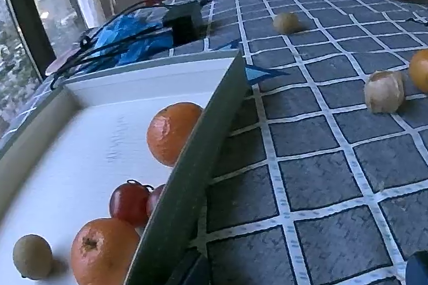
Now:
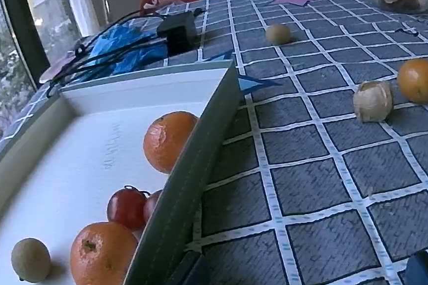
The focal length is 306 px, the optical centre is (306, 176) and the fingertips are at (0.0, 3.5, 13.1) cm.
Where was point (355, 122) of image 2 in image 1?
[366, 113]
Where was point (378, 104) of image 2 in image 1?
[389, 95]
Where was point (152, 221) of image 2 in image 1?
[155, 217]
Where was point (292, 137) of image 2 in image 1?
[301, 129]
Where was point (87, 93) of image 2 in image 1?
[90, 85]
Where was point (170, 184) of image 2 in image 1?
[173, 179]
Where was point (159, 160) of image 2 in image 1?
[162, 153]
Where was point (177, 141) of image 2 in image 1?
[181, 134]
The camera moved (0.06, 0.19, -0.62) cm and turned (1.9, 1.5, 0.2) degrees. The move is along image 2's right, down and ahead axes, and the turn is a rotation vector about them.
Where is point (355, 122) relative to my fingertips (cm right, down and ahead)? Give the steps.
Same point in image 1: (366, 113)
Lens distortion: small
Corrected for the turn = (366, 113) rotated by (-1.9, -1.5, -0.2) degrees = (357, 124)
Shift in x = 357 - 355 = 2 px, too small to triangulate
Depth by eye: about 20.5 cm
Right of the camera = (x - centre x) * depth / focal length = (355 - 306) * 20.5 / 306 = 3.3 cm
Down from the camera = (y - centre y) * depth / focal length = (122 - 176) * 20.5 / 306 = -3.6 cm
From the fingertips = (right, down, depth) - fingertips = (3.3, -3.6, 20.5) - (0.0, 3.5, 13.1) = (3.3, -7.1, 7.4) cm
Is that point where the fingertips would close? no
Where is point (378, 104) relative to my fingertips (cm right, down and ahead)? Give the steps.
Same point in image 1: (389, 95)
Lens distortion: small
Corrected for the turn = (389, 95) rotated by (-1.9, -1.5, -0.2) degrees = (380, 106)
Shift in x = 380 - 378 = 2 px, too small to triangulate
Depth by eye: about 19.1 cm
Right of the camera: about 4.6 cm
Down from the camera: about -4.7 cm
From the fingertips = (right, down, depth) - fingertips = (4.6, -4.7, 19.1) - (0.0, 3.5, 13.1) = (4.6, -8.2, 6.0) cm
Is that point where the fingertips would close? no
